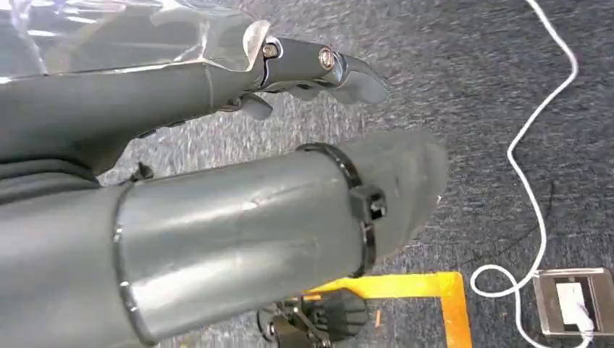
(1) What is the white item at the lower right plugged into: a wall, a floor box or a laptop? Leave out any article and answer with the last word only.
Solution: Box
(2) Which is more close to camera, pixel (515,315) or pixel (243,119)?
Solution: pixel (515,315)
(3) Estimate the distance that separates pixel (515,315) and the floor socket near (578,296). (Unit: mm) Number only.
Solution: 108
(4) How far into the scene is the floor socket near (578,296), counting from the camera? (Unit: mm) Number only.
Solution: 557
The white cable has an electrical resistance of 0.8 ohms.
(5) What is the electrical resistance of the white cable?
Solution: 0.8 ohms
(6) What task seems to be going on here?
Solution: Unclear; the gripper isn't holding anything
(7) Is it pixel (570,262) or pixel (379,59) that's farther from the camera?
Solution: pixel (379,59)
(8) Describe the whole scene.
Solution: Dark grey gripper fingers, one with black ties around it and another part wrapped in clear plastic, reach in from the left over a grey carpet. A white cable winds down the right side to a metal-framed box at the lower right. An orange-yellow strip with a corner lies on the carpet near the bottom, beside a black object.
